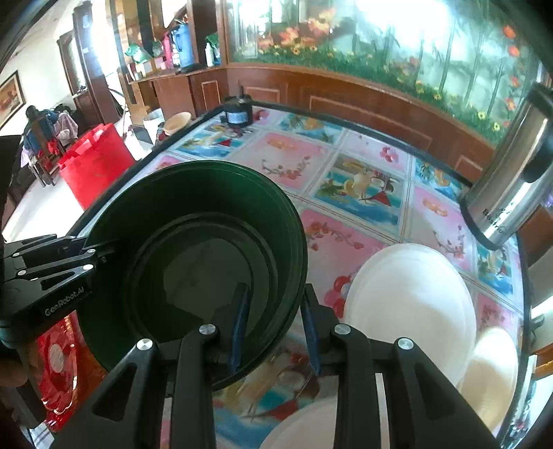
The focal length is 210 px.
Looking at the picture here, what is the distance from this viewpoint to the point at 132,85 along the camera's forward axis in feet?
4.116

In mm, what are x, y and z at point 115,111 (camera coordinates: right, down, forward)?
(-2557, -1982, 2290)

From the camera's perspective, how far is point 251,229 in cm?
18.9

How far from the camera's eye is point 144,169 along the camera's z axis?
0.336m

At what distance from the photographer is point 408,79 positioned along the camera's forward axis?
654mm

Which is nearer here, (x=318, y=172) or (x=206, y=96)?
(x=318, y=172)

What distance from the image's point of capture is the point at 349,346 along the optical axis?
6.6cm

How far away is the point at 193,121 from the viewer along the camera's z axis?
425 millimetres

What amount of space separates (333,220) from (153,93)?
6.914ft

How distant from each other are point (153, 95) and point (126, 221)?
2.059 m

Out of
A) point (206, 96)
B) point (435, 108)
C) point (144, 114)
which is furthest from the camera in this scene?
point (144, 114)

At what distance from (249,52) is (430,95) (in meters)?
0.994

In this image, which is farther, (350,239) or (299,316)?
(350,239)

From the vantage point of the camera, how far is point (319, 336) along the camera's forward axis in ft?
0.250

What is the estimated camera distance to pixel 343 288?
0.209 m

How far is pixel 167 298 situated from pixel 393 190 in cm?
33.3

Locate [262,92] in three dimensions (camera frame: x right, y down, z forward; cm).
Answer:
(-6.9, -82.5, 104.3)
